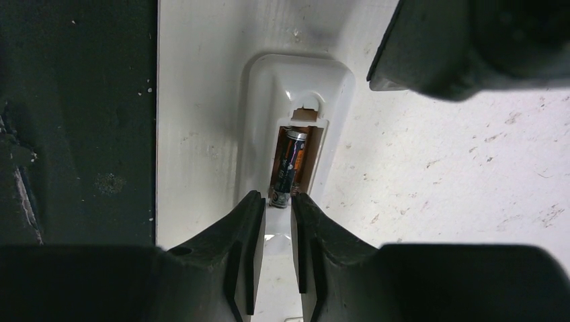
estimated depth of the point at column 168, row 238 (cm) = 19.4
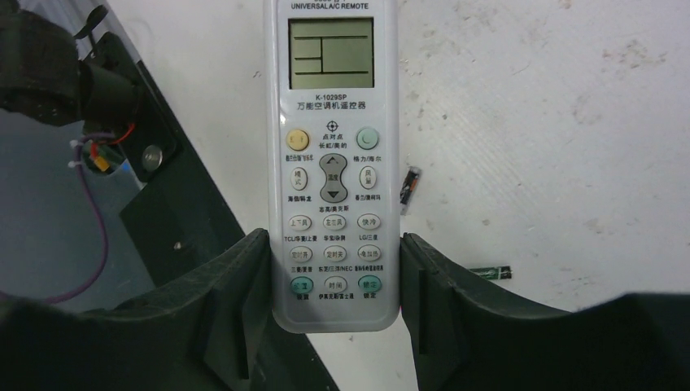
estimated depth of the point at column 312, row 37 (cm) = 12.5
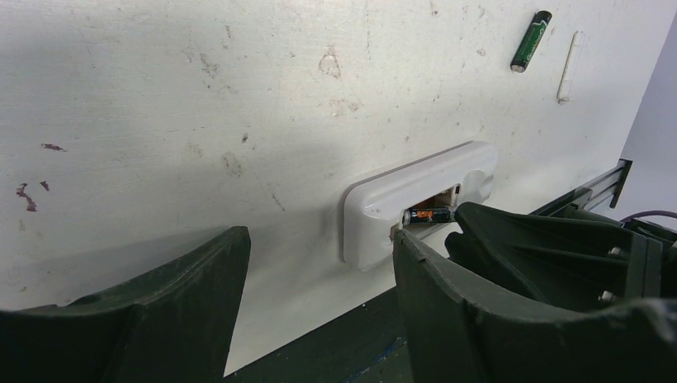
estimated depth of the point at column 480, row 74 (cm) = 23.2
